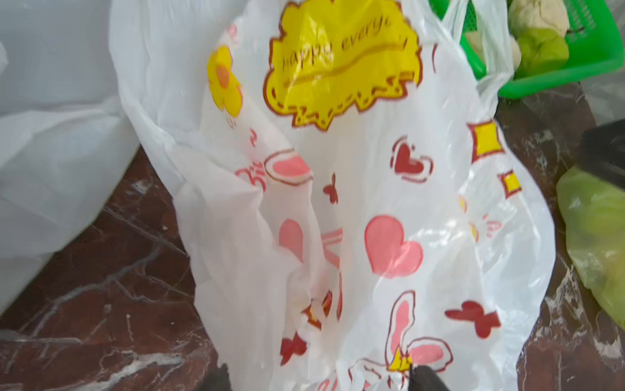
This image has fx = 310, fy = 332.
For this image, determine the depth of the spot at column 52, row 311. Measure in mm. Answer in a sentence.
The distance from the camera to the spot at column 52, row 311 is 186 millimetres.

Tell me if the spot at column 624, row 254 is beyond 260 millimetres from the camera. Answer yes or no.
Yes

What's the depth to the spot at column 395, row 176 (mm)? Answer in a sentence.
The estimated depth of the spot at column 395, row 176 from the camera is 128 millimetres.

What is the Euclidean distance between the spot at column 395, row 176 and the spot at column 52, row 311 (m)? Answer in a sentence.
The Euclidean distance from the spot at column 395, row 176 to the spot at column 52, row 311 measures 0.212 metres.

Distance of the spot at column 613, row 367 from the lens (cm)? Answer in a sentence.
In camera coordinates, the spot at column 613, row 367 has a depth of 38.4 centimetres.

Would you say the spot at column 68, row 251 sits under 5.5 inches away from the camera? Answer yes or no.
No

